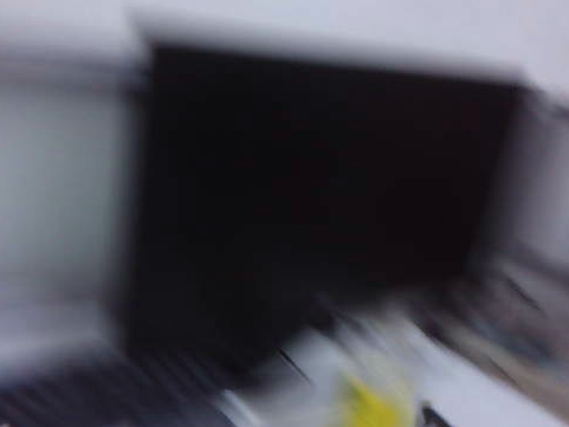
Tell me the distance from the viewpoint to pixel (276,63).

0.499 m

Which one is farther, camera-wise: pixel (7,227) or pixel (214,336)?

pixel (214,336)

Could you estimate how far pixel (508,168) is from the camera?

0.735 m

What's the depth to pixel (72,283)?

0.587 m

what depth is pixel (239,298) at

0.592 m

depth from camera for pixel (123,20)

0.512 m

